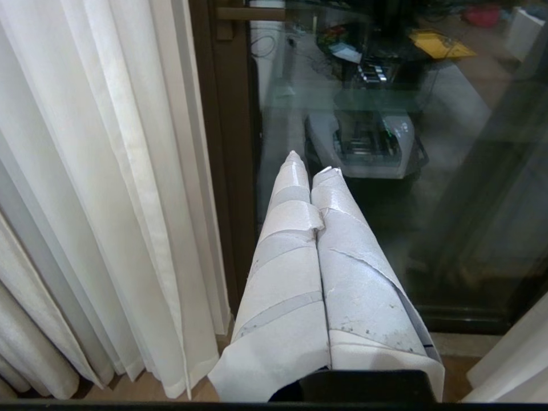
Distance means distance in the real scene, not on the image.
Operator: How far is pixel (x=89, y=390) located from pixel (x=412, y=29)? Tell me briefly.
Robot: About 1259 mm, straight-line.
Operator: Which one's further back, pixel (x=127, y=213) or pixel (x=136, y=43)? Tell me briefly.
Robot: Pixel (x=127, y=213) lies farther out.
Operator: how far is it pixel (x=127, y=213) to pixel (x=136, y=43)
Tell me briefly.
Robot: Straight line: 288 mm.
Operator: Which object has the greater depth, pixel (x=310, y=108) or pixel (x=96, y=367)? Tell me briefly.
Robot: Farther: pixel (x=96, y=367)
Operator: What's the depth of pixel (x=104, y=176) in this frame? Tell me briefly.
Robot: Its depth is about 596 mm.
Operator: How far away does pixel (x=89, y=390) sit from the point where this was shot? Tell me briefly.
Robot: I'd estimate 1089 mm.
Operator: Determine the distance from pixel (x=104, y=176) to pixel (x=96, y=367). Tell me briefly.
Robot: Around 700 mm.
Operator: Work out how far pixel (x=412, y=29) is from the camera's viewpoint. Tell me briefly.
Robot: About 676 mm from the camera.
